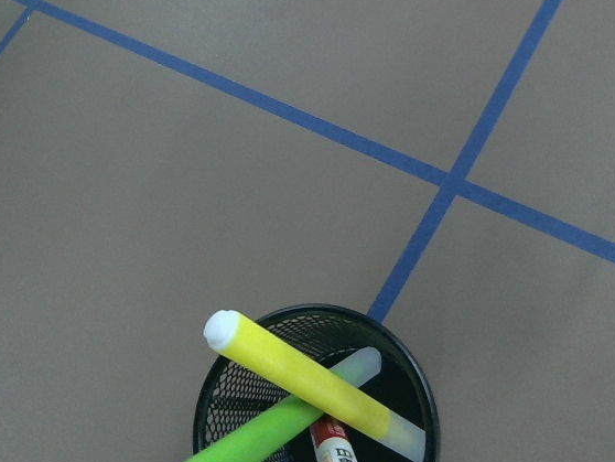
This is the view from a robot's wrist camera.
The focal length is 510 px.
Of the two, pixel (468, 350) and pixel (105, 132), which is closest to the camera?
Pixel (468, 350) is nearer.
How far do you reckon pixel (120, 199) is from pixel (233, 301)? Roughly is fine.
Around 117 millimetres.
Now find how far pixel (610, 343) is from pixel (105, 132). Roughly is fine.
Approximately 351 millimetres.
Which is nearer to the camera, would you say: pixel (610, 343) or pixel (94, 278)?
Pixel (610, 343), it seems.
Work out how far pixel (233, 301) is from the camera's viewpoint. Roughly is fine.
Estimated at 308 millimetres.
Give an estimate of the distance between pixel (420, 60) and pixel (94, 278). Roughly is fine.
Straight line: 256 millimetres.
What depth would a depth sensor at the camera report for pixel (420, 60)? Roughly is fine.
I'd say 328 millimetres.
